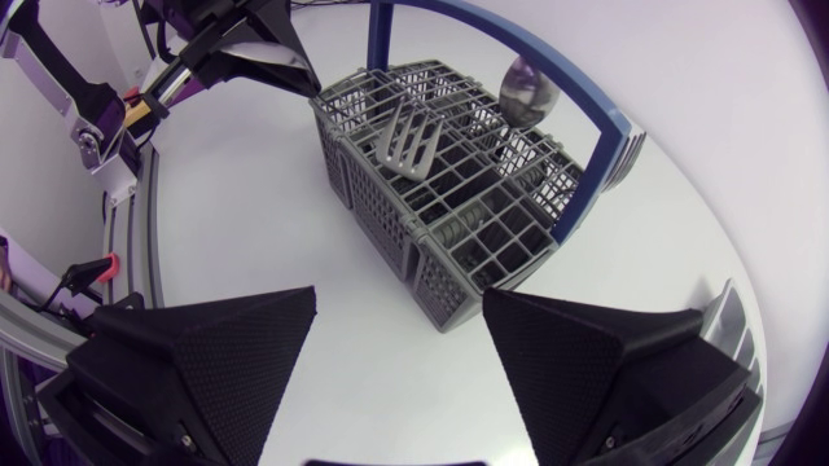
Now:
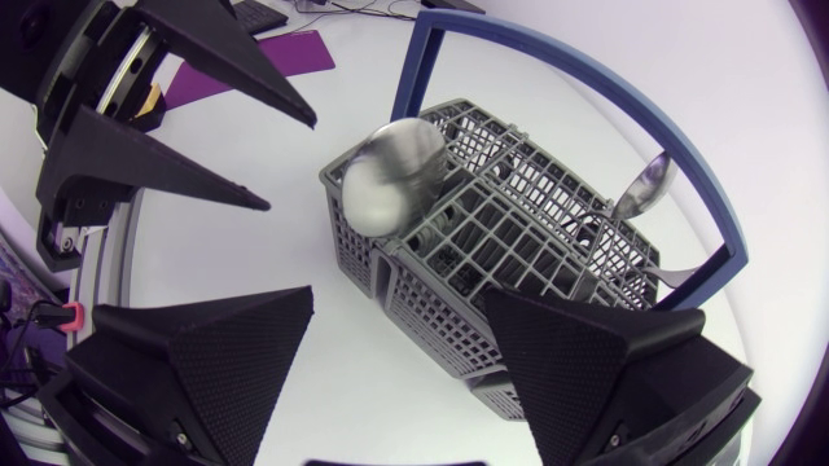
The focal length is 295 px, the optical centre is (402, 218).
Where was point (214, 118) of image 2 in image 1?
[207, 106]
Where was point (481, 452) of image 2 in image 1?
hidden
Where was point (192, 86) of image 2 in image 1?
hidden
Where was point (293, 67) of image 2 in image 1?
hidden
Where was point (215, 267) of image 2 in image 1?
[229, 200]
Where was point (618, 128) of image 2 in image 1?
hidden
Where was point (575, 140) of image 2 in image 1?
hidden
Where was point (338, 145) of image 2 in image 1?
hidden
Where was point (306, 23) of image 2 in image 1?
hidden
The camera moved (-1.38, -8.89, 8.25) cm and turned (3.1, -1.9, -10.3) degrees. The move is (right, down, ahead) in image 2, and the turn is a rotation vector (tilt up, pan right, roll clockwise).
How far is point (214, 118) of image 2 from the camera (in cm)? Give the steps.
Same point in image 1: (207, 106)
Lens distortion: too large to triangulate
Depth by eye ~ 37.2 cm
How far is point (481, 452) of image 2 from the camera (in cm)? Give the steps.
Same point in image 1: hidden, so can't triangulate
Depth by eye ~ 17.8 cm
